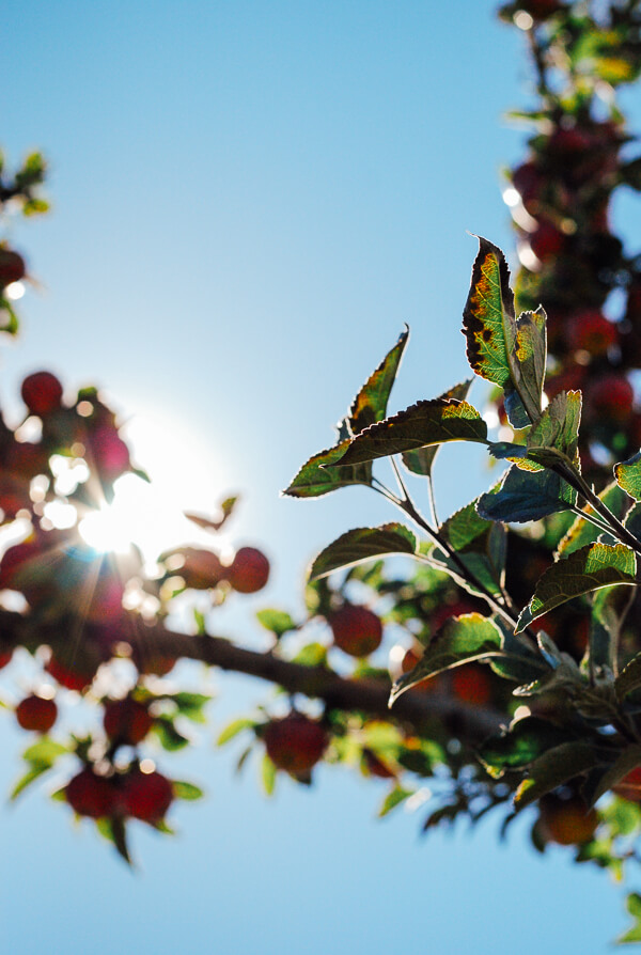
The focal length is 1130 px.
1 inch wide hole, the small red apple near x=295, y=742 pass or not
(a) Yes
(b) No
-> (b)
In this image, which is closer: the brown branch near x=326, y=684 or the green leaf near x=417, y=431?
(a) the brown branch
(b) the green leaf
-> (b)
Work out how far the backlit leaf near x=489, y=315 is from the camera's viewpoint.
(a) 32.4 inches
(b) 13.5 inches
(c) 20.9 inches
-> (c)
